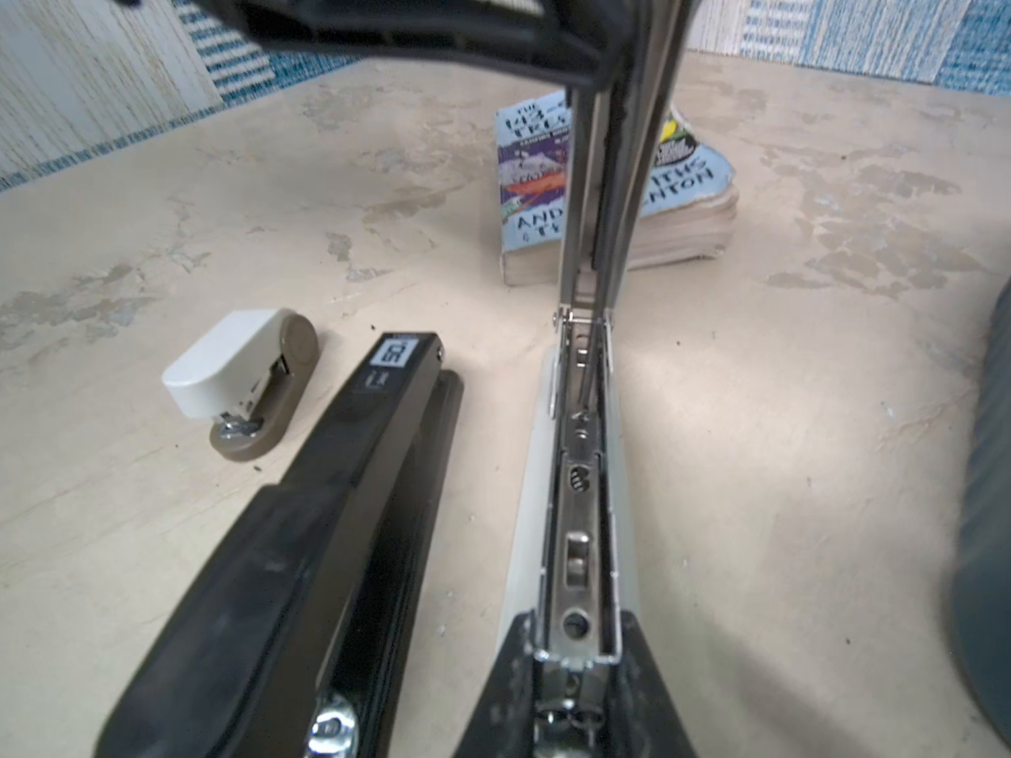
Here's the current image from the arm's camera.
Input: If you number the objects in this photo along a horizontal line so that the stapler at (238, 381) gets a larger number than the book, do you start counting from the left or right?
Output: Right.
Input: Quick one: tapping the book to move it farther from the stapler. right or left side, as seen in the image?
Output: Left.
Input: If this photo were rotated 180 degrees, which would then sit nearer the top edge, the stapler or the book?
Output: The stapler.
